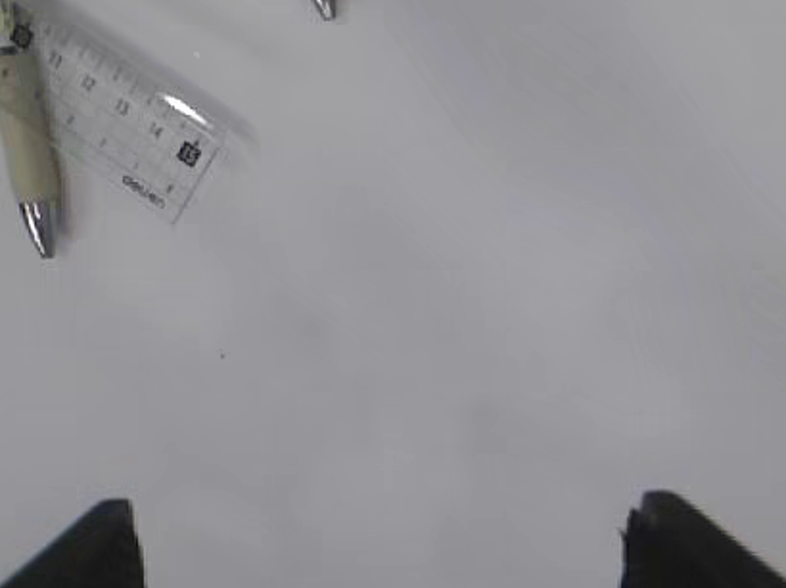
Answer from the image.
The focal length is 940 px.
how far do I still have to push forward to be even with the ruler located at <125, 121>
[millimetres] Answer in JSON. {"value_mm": 135}
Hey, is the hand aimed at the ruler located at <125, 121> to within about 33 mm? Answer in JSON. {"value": false}
